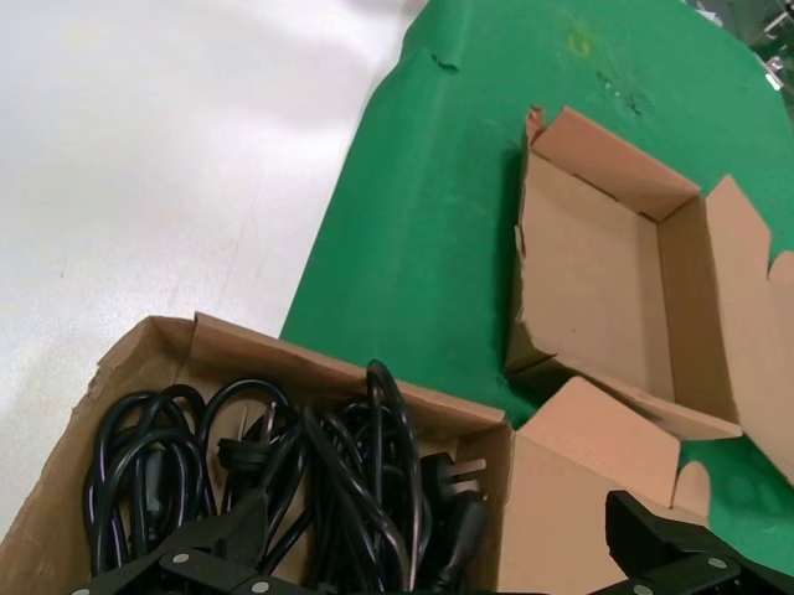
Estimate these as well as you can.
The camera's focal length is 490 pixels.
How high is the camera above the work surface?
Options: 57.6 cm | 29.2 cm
29.2 cm
